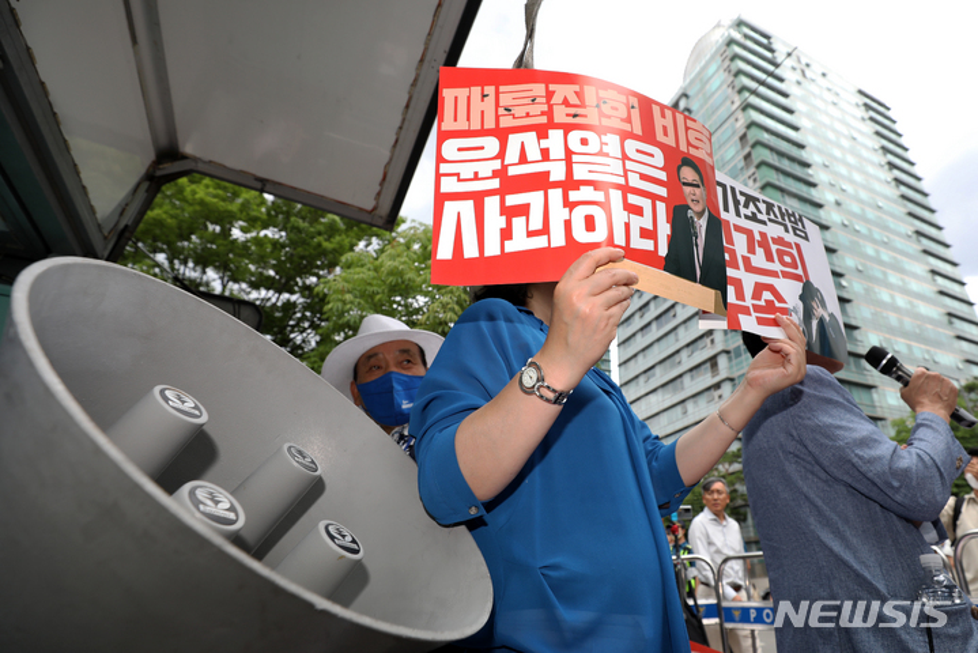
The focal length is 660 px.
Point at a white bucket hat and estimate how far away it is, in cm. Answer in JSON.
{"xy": [370, 340], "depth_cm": 174.6}
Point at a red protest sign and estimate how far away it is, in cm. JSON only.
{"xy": [559, 177], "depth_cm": 78.2}
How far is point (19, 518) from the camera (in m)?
0.47
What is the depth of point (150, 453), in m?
0.60
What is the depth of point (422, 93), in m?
1.59
